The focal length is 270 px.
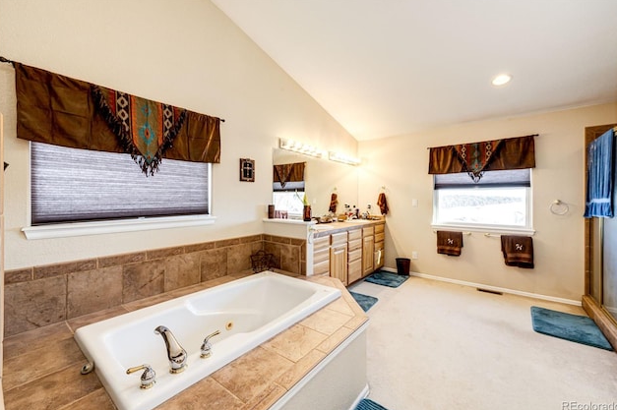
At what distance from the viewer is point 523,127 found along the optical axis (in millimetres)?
3500

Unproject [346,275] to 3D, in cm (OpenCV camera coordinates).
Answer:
(50, 92, 356)

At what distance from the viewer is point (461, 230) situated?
393 centimetres

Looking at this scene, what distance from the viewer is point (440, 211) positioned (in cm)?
419

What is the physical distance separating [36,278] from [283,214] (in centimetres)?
213

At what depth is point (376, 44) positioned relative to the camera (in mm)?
2609

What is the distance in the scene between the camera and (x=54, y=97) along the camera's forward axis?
5.55ft

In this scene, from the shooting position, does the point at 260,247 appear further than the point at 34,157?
Yes

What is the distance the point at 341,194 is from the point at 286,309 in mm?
2540

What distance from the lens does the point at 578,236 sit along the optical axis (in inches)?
126

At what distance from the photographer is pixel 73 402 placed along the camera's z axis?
1157 millimetres

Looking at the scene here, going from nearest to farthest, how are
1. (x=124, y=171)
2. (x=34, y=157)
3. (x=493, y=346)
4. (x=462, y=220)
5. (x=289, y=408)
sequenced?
1. (x=289, y=408)
2. (x=34, y=157)
3. (x=124, y=171)
4. (x=493, y=346)
5. (x=462, y=220)

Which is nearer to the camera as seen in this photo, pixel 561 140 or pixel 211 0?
pixel 211 0

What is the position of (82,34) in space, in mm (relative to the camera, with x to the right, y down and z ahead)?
(-1507, -1135, 1822)

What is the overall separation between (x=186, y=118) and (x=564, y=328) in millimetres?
4052

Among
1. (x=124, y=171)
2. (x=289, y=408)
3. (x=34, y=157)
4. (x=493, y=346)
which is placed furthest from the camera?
(x=493, y=346)

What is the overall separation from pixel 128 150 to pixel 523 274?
457 cm

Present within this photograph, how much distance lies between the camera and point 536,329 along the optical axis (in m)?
2.65

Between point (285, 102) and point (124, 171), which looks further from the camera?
point (285, 102)

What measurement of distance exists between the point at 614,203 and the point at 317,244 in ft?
9.11

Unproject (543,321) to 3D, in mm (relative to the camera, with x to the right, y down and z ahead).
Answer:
(2448, 1208, 2822)

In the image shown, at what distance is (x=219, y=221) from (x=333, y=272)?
1.46m

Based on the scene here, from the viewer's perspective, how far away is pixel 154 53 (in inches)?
85.5
